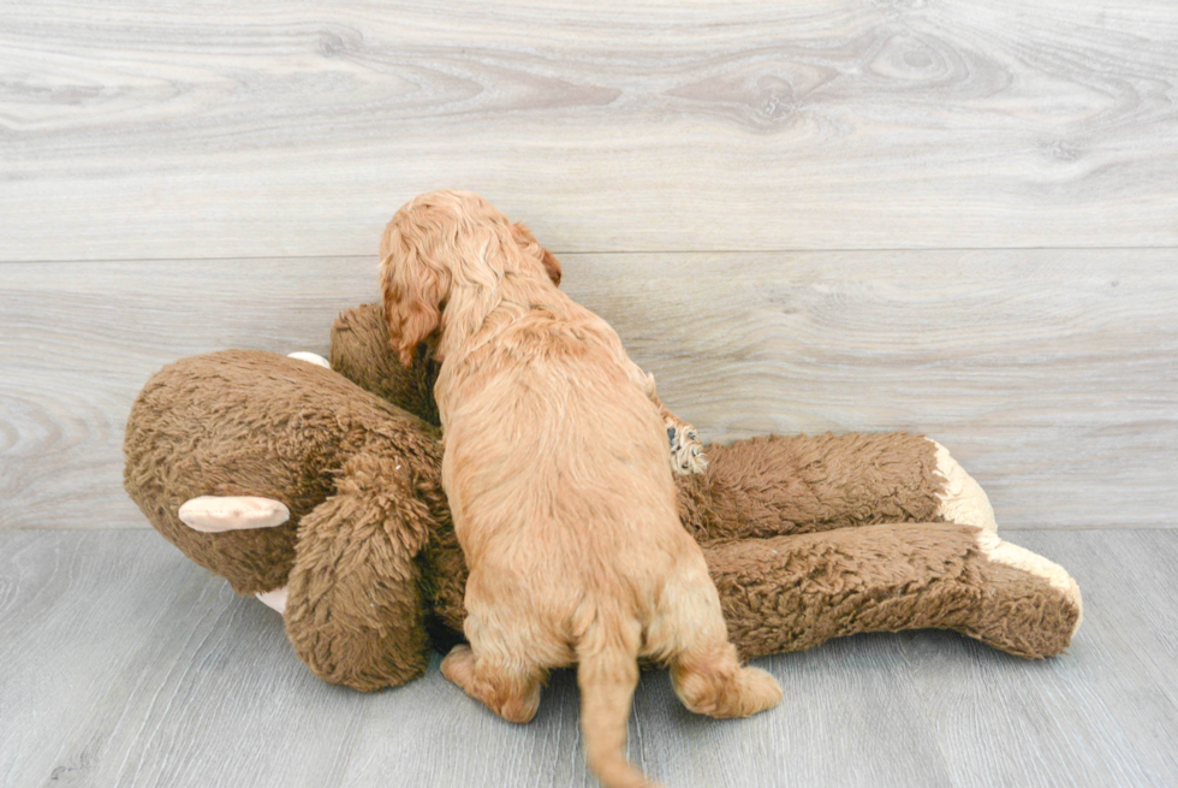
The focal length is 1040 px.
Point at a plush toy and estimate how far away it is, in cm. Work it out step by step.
Pixel: (399, 558)
Endpoints: (125, 472), (1077, 587)
Span in pixels = √((1077 − 125)² + (587 − 472)²) = 959 px
Real span ≈ 64.0 cm
Depth = focal length × real span ÷ span in pixels = 1040 × 64.0 ÷ 959 = 69.4 cm
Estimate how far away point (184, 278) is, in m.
0.80
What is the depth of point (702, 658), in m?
0.63
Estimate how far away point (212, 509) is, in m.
0.67
